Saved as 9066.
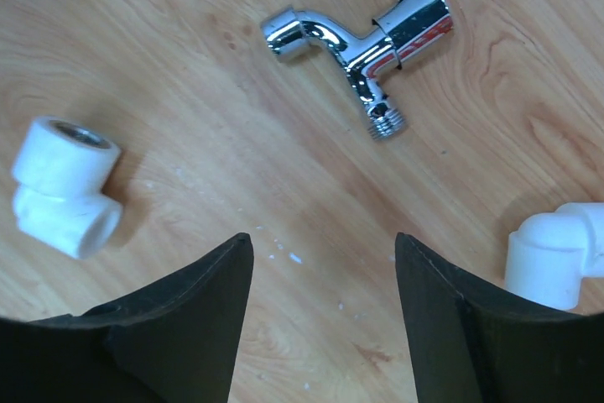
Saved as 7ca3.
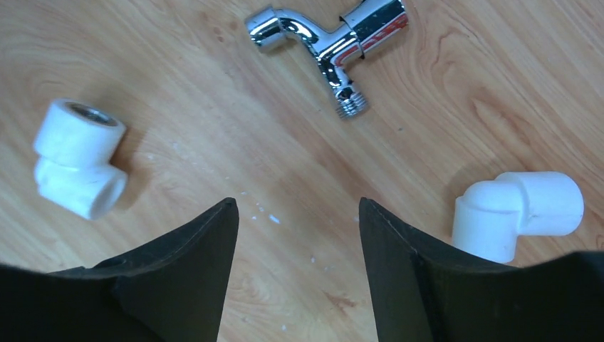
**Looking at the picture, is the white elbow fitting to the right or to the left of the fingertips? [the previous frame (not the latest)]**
right

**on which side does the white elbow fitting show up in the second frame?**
right

